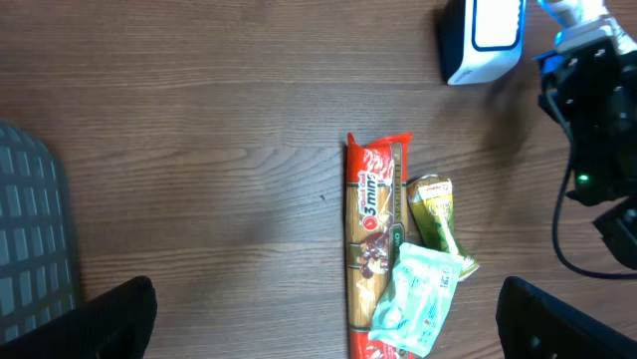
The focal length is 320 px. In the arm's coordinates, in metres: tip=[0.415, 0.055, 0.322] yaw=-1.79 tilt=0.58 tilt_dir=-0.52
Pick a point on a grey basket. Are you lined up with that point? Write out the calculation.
Grey basket: pixel (38, 259)
Where the gripper would land: (269, 230)
Gap right in the picture ~ -0.210 m
Gap up in the picture ~ -0.021 m
Picture right, in the arm's axes = (cos(yaw), sin(yaw)) = (cos(-1.79), sin(-1.79)) = (-0.217, -0.976)
Picture up, in the arm's axes = (-sin(yaw), cos(yaw)) = (0.976, -0.217)
Move = gap right * picture right + gap up * picture up = -0.210 * (-0.217, -0.976) + (-0.021) * (0.976, -0.217) = (0.025, 0.210) m
Target = tip + move = (0.415, 0.055) + (0.025, 0.210) = (0.440, 0.265) m
Length of the move = sqrt(0.025**2 + 0.210**2) = 0.211 m
Lined up (within 0.02 m)? 0.211 >= 0.02, so no
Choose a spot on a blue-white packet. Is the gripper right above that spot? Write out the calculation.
Blue-white packet: pixel (414, 304)
Where the gripper would land: (269, 230)
Gap right in the picture ~ 0.169 m
Gap up in the picture ~ -0.083 m
Picture right, in the arm's axes = (cos(yaw), sin(yaw)) = (cos(-1.79), sin(-1.79)) = (-0.217, -0.976)
Picture up, in the arm's axes = (-sin(yaw), cos(yaw)) = (0.976, -0.217)
Move = gap right * picture right + gap up * picture up = 0.169 * (-0.217, -0.976) + (-0.083) * (0.976, -0.217) = (-0.118, -0.147) m
Target = tip + move = (0.415, 0.055) + (-0.118, -0.147) = (0.297, -0.092) m
Length of the move = sqrt((-0.118)**2 + (-0.147)**2) = 0.189 m
Lined up (within 0.02 m)? 0.189 >= 0.02, so no
